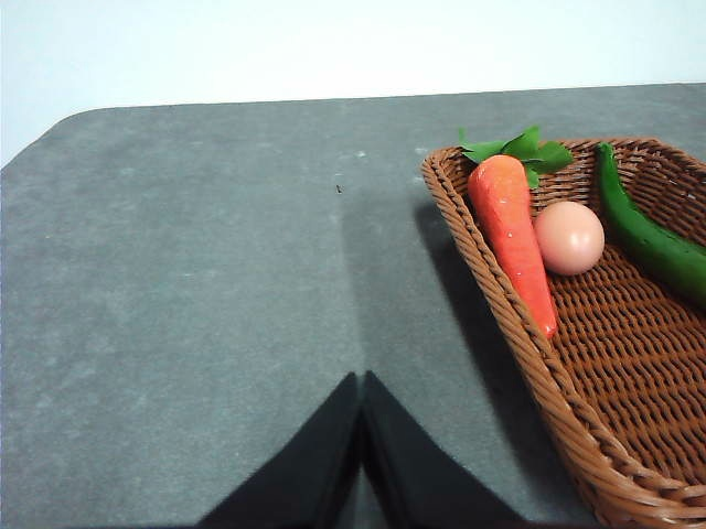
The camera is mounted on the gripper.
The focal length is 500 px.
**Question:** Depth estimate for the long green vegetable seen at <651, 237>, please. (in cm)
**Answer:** 33.1 cm

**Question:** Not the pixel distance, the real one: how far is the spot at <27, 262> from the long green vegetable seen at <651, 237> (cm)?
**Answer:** 44.6 cm

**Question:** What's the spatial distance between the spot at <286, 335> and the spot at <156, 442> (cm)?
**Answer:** 9.4 cm

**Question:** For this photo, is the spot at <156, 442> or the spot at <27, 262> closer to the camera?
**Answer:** the spot at <156, 442>

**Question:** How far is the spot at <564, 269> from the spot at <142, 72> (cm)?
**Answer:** 60.5 cm

